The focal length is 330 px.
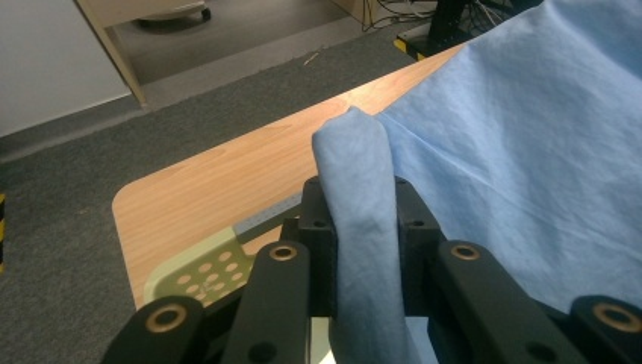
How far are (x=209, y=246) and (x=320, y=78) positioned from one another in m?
1.306

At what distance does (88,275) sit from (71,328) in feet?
0.458

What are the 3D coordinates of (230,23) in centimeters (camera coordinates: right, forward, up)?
(-47.2, 172.7, 83.4)

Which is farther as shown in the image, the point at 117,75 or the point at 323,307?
the point at 117,75

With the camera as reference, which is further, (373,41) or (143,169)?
(373,41)

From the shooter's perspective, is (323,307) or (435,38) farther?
(435,38)

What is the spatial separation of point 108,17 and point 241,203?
1.176m

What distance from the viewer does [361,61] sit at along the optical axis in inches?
58.66

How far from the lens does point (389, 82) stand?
452 millimetres

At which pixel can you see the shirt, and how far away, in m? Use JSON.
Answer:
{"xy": [362, 188], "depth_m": 0.086}

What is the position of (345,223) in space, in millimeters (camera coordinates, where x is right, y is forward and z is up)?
(7, 83, -11)

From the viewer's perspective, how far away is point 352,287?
0.080 m

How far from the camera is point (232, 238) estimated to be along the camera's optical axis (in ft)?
0.730

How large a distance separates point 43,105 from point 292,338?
1.523m

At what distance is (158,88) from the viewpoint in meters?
1.414

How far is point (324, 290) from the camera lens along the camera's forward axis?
0.081 m

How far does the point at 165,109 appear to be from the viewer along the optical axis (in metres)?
1.327

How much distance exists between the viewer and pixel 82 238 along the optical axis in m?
0.978
